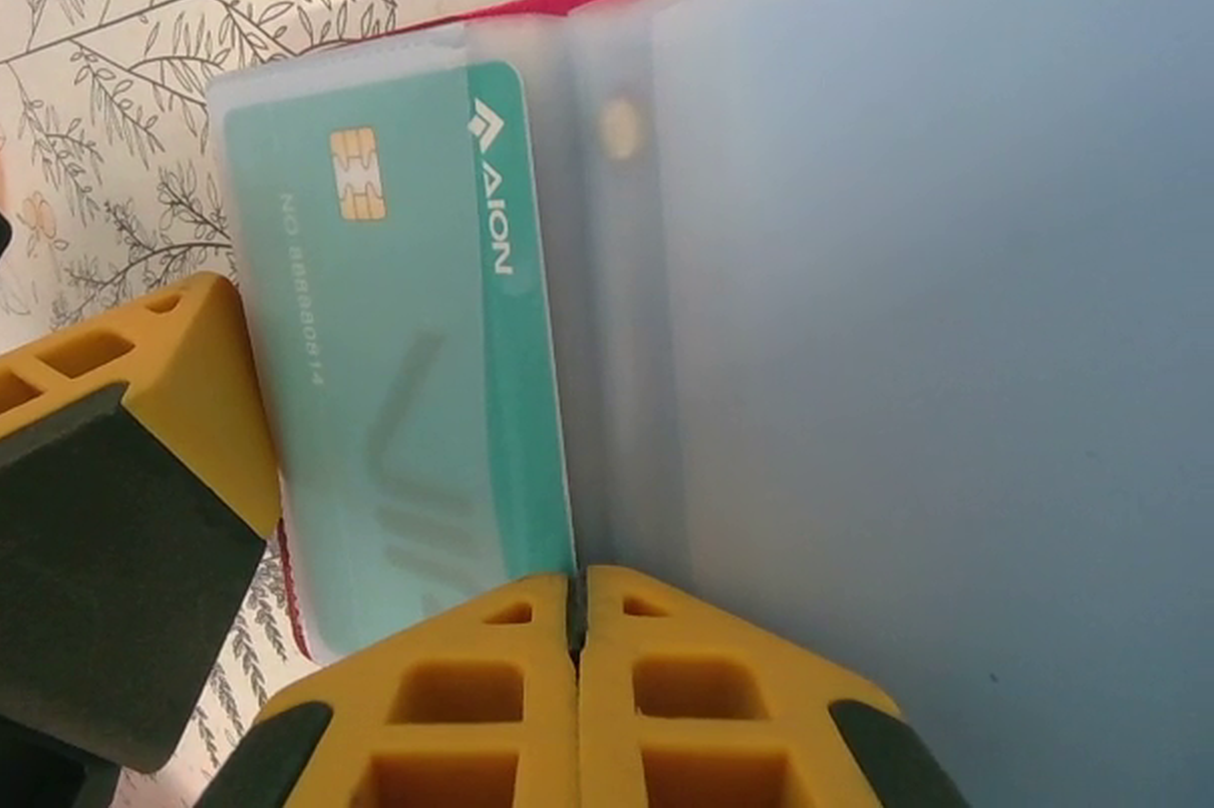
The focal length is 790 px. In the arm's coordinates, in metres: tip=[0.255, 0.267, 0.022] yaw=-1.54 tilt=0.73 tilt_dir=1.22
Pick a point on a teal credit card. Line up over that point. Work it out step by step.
Teal credit card: at (402, 389)
Spot straight below the gripper: (625, 580)
Gap right in the image ≈ -0.027 m
Gap up in the image ≈ 0.024 m
Image right, in the arm's axes = (cos(yaw), sin(yaw)) = (cos(-1.54), sin(-1.54)) = (0.031, -1.000)
Image up, in the arm's axes = (-sin(yaw), cos(yaw)) = (1.000, 0.031)
Move = gap right × image right + gap up × image up = -0.027 × (0.031, -1.000) + 0.024 × (1.000, 0.031) = (0.023, 0.028) m
Target = tip + move = (0.255, 0.267) + (0.023, 0.028) = (0.278, 0.295) m
Distance to move = √(0.023² + 0.028²) = 0.036 m
Lined up to begin with (within 0.02 m)? 0.036 ≥ 0.02, so no
